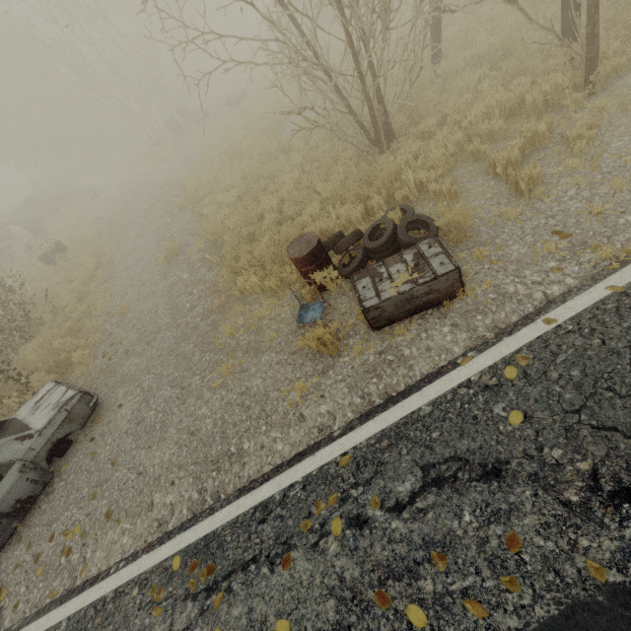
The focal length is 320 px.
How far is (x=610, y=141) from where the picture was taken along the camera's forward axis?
182 inches

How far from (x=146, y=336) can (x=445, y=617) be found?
25.0 ft

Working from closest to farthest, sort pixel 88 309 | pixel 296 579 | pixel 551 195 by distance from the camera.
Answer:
pixel 296 579 < pixel 551 195 < pixel 88 309

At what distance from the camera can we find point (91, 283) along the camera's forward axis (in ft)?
39.4

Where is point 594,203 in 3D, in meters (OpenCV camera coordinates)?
(3.65, -1.47, 4.13)

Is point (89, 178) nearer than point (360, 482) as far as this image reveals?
No

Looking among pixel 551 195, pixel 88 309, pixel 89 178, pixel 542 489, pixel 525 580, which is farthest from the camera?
pixel 89 178

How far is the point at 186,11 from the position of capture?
3100 cm

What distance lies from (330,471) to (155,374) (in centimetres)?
447

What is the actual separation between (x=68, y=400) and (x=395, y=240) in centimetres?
665

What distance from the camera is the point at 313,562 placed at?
2949mm

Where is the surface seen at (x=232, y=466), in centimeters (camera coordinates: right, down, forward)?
(-110, 201, 418)

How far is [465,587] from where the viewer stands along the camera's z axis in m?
2.38

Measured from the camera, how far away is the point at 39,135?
2748 centimetres

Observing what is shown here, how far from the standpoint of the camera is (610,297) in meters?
3.21

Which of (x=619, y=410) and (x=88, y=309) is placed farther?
(x=88, y=309)

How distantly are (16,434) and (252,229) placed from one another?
248 inches

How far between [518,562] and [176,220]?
42.4 feet

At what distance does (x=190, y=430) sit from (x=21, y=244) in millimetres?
26673

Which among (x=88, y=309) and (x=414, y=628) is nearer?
(x=414, y=628)

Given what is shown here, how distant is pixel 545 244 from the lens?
4098 millimetres

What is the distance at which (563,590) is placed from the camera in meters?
2.16

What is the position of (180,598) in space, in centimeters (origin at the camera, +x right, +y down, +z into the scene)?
(-141, 297, 330)
